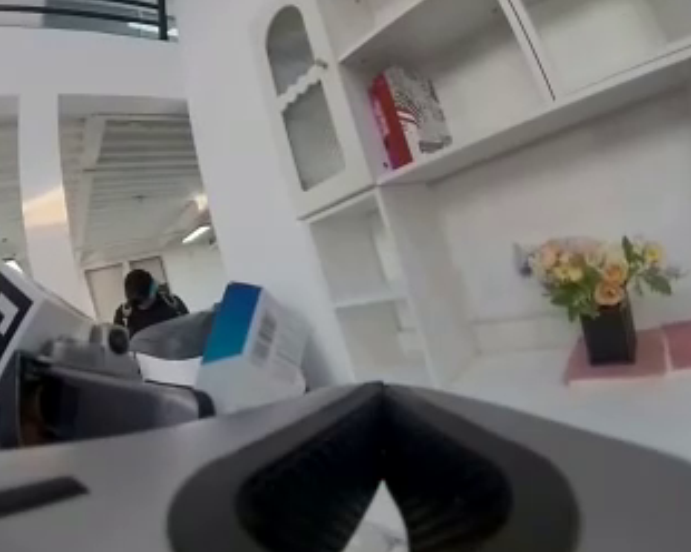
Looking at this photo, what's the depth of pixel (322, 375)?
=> Estimated at 148.6 centimetres.
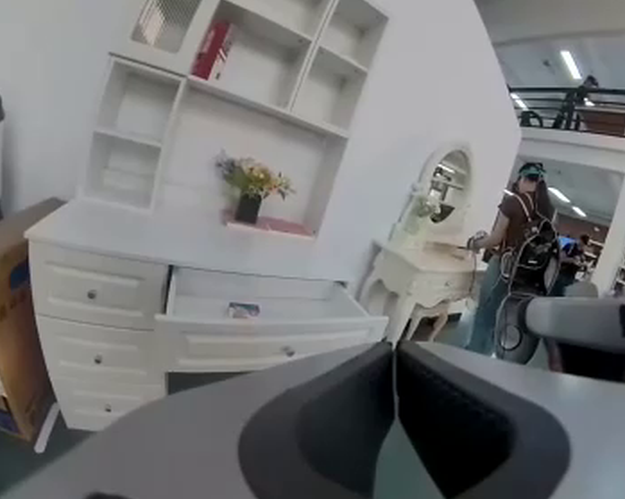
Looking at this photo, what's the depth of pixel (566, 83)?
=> Estimated at 307.2 centimetres.
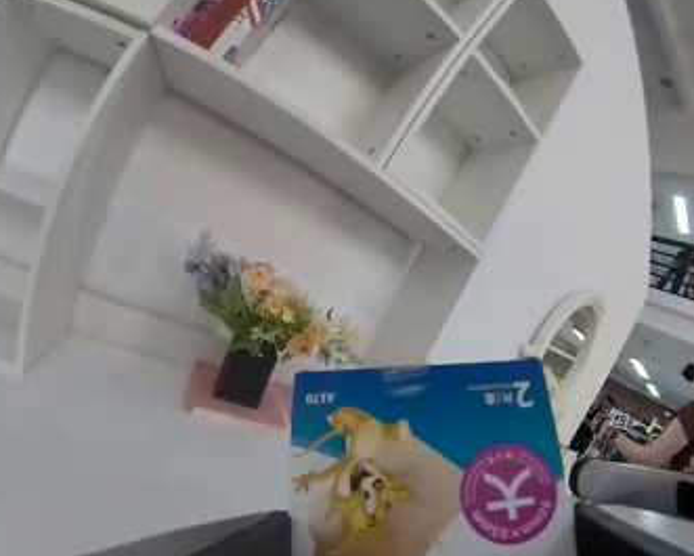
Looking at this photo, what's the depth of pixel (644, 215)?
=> Estimated at 139.9 centimetres.
